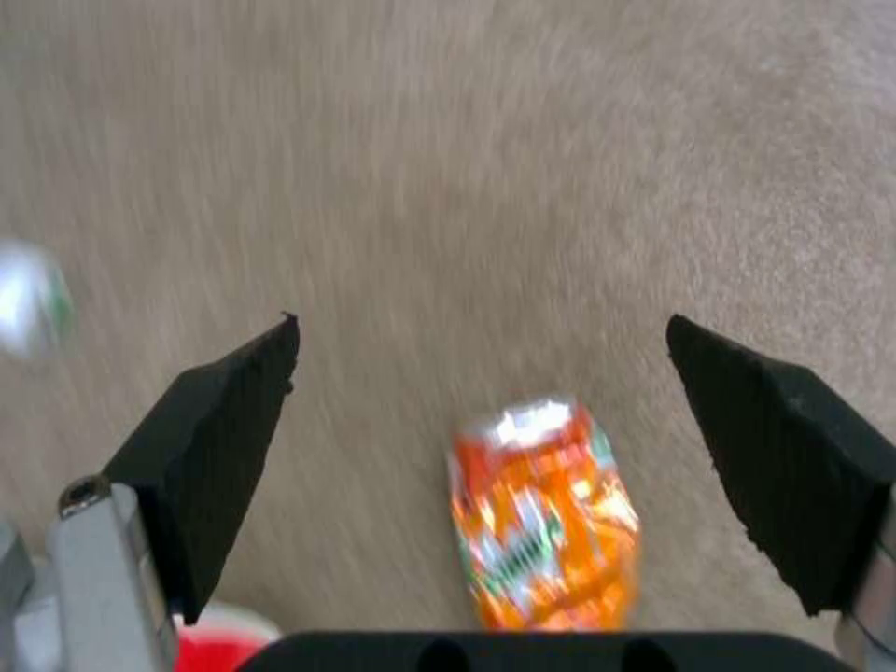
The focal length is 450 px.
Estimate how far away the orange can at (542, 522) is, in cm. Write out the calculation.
Actual size ~ 9.2 cm
Edge pixels: (458, 542), (631, 503)
Size in pixels = sqrt((631 - 458)**2 + (542 - 503)**2) = 177 px
Distance from the camera = focal length * actual size / size in pixels = 450 * 9.2 / 177 = 23.4 cm
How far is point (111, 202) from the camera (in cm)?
23.6
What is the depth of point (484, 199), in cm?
27.0
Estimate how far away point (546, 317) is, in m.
0.257
